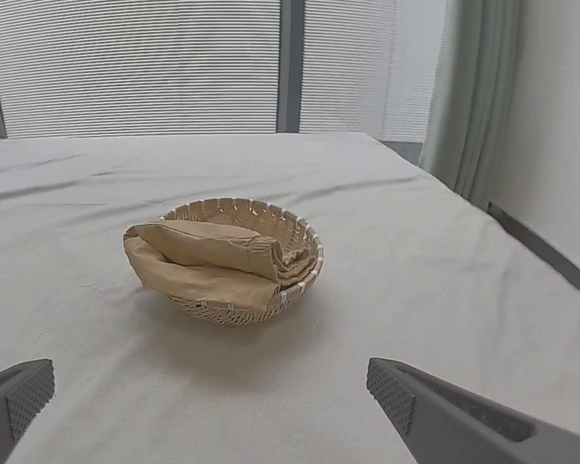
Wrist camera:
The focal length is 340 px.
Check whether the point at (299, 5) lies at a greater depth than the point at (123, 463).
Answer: yes
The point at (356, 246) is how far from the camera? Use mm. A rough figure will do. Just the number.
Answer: 685
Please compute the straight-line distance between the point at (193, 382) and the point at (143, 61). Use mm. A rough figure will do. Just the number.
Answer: 1372
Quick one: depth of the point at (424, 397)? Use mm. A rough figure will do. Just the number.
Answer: 80
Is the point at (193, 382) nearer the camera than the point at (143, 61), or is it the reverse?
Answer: point at (193, 382)
